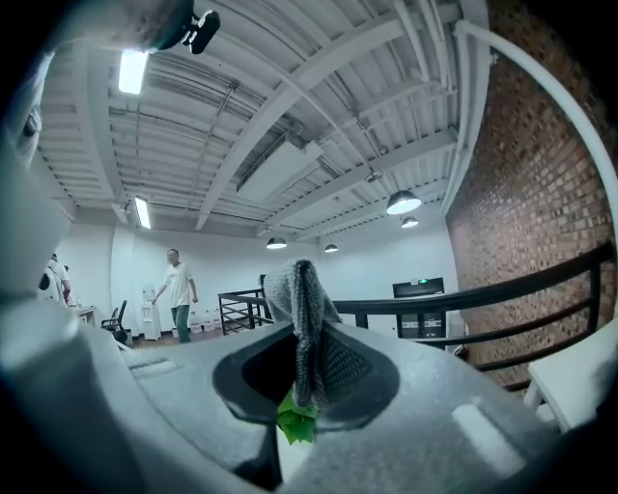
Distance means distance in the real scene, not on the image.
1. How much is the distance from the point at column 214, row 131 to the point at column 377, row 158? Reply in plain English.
The real-world distance between the point at column 214, row 131 and the point at column 377, row 158 is approximately 8.5 feet.
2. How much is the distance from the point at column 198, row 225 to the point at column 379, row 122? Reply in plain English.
The real-world distance between the point at column 198, row 225 and the point at column 379, row 122 is approximately 14.0 feet.
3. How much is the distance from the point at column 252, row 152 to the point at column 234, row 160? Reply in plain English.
The real-world distance between the point at column 252, row 152 and the point at column 234, row 160 is approximately 1.3 feet.
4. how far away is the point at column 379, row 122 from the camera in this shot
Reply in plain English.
The distance between the lens and the point at column 379, row 122 is 4.1 feet.
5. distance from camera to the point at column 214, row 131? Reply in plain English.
The distance from the camera to the point at column 214, row 131 is 4.5 feet.
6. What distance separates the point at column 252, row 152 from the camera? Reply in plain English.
The distance between the lens and the point at column 252, row 152 is 6.2 feet.
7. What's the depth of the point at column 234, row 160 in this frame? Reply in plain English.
The photo places the point at column 234, row 160 at a depth of 5.3 feet.
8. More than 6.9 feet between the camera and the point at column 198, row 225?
Yes
